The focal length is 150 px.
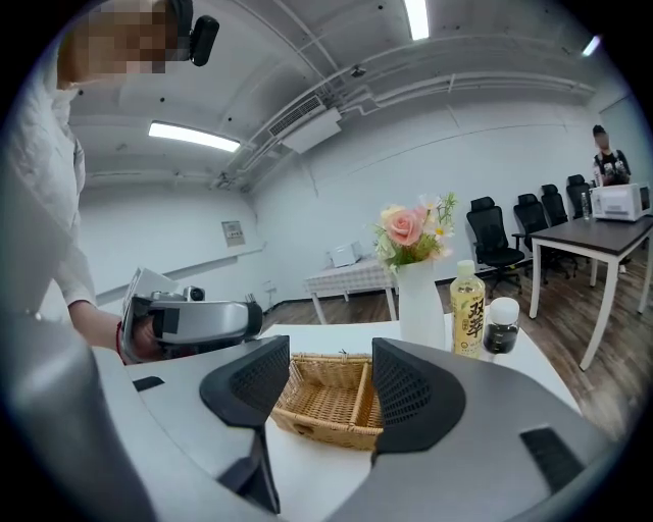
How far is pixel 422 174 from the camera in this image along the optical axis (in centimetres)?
182.8

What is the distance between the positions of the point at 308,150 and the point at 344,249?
82.12 inches

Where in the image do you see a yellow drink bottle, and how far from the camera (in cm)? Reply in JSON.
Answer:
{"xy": [467, 307], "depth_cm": 19.4}

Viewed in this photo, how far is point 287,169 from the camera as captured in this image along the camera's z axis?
9.064 feet

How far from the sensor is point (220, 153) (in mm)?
2005

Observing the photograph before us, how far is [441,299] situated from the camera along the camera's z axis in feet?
5.561

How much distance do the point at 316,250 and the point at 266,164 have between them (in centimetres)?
213.3

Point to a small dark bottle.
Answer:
[500, 326]

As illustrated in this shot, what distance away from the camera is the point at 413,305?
0.243 metres

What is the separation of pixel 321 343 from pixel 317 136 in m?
2.752

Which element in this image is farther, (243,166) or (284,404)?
(243,166)

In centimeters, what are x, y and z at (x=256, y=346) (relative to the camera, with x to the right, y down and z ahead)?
(-4.0, 4.7, 7.7)

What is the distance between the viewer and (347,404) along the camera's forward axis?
23.1cm

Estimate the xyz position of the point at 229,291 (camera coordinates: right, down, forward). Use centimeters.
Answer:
(-185.7, 53.3, 261.2)

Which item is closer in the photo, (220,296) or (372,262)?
(372,262)

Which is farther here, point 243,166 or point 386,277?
point 243,166

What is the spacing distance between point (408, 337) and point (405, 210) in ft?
0.765

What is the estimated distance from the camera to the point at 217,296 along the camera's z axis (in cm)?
242.1

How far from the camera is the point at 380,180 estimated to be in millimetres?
2114

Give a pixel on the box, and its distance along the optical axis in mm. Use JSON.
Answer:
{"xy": [323, 400], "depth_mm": 252}
